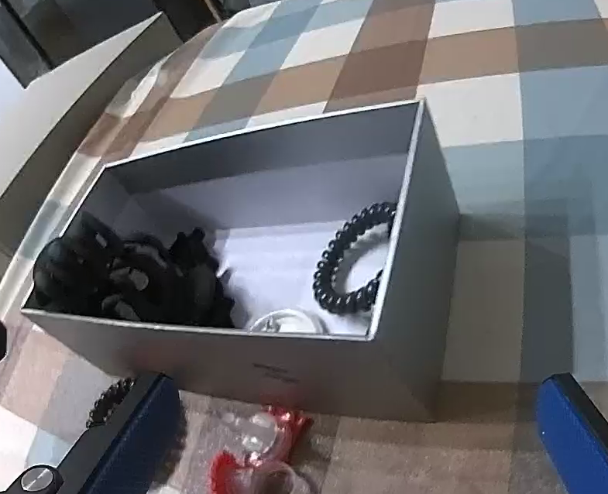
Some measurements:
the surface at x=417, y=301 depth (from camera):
142 mm
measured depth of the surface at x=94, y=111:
486 mm
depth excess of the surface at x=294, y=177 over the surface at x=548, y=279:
50 mm
